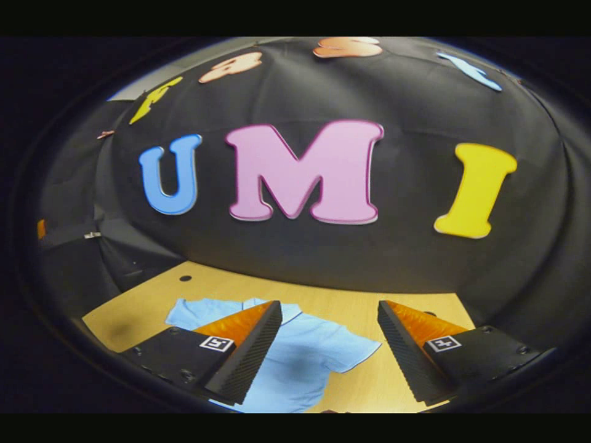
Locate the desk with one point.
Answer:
(138, 304)

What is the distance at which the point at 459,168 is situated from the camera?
0.274 m

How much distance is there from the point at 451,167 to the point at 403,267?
354 mm

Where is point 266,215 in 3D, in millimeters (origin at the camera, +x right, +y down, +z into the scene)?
(-76, -18, 488)

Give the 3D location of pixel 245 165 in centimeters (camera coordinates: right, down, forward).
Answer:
(-12.8, -15.5, 42.7)

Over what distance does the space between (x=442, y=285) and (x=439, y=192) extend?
40.1 centimetres

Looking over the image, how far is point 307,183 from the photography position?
41.3cm

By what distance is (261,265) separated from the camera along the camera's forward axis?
0.609m

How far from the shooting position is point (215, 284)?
638 mm

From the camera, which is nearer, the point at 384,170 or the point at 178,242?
the point at 384,170

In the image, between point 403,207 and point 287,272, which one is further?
point 287,272

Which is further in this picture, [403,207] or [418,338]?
[403,207]

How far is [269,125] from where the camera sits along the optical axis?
1.193ft

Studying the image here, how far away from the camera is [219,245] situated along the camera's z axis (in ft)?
1.985

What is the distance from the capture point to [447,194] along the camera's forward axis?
0.318 meters

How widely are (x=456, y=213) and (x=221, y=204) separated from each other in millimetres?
634

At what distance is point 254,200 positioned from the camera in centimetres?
47.3

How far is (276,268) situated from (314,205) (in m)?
0.291
